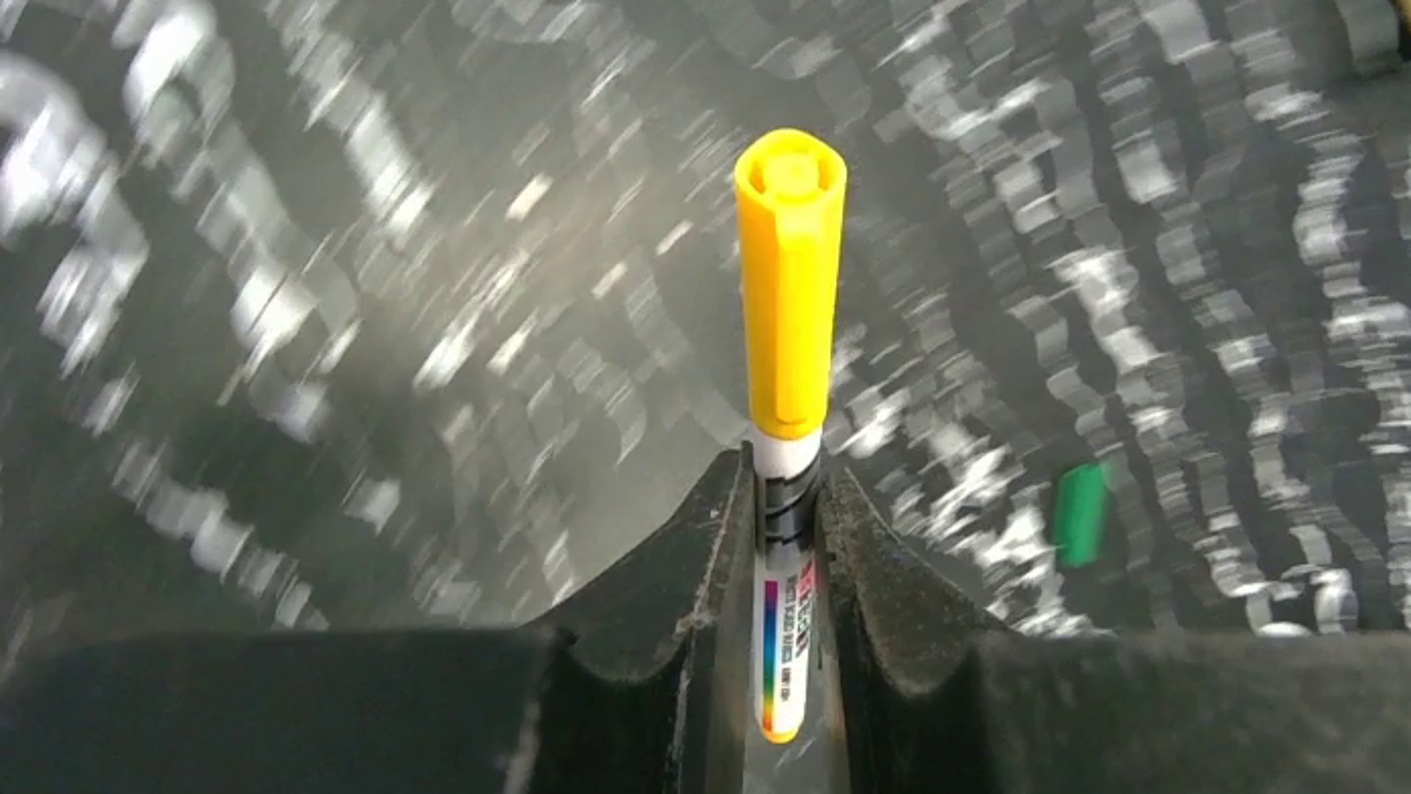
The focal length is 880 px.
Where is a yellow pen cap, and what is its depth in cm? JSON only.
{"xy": [790, 171], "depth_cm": 9.8}
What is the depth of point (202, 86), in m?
0.24
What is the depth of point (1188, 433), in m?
0.40
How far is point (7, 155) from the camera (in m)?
0.22
